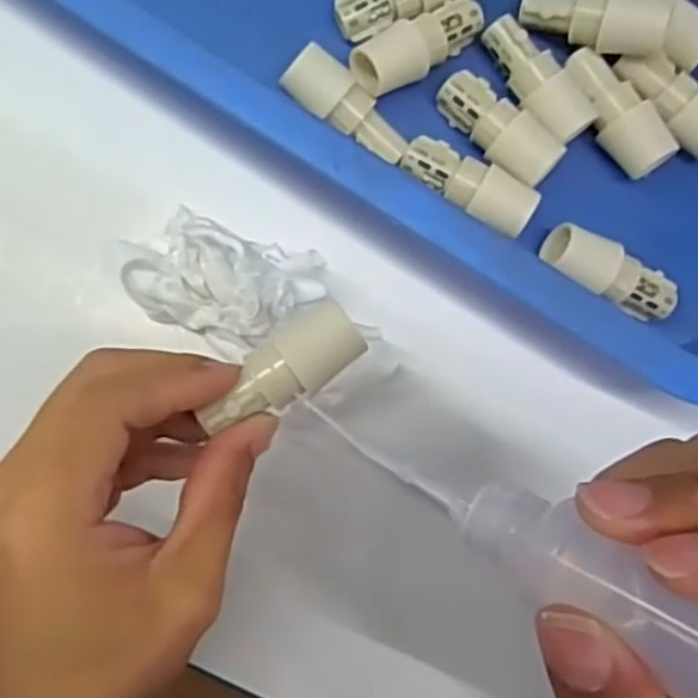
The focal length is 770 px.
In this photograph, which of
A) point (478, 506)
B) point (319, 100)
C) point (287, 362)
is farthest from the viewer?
point (319, 100)

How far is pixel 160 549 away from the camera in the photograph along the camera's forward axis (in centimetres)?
21.0

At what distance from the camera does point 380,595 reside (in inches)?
12.53

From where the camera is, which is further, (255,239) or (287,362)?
(255,239)

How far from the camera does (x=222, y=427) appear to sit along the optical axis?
23.0 centimetres

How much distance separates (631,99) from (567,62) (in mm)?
29

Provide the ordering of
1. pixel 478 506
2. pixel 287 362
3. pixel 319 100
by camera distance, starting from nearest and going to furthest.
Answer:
pixel 478 506, pixel 287 362, pixel 319 100

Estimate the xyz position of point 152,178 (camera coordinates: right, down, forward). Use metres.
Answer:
(-0.083, -0.071, 0.317)

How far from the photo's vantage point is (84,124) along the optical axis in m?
0.312

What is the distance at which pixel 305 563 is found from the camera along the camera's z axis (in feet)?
1.049

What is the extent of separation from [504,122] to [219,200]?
0.383 ft

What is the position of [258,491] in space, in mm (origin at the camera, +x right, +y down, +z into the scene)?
(-39, 59, 320)

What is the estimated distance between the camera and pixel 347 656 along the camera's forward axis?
0.313 metres

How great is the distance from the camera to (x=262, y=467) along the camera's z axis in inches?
12.61

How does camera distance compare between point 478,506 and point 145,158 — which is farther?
point 145,158

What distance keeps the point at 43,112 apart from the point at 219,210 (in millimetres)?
83

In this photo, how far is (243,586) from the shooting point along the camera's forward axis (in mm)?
314

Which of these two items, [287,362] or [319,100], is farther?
[319,100]

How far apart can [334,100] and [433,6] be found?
2.23 inches

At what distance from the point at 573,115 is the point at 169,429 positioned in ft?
0.633

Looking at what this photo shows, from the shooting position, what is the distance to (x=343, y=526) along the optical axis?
12.70 inches

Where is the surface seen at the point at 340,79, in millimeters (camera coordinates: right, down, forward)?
(-5, -102, 295)

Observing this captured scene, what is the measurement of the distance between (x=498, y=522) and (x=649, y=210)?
196 mm
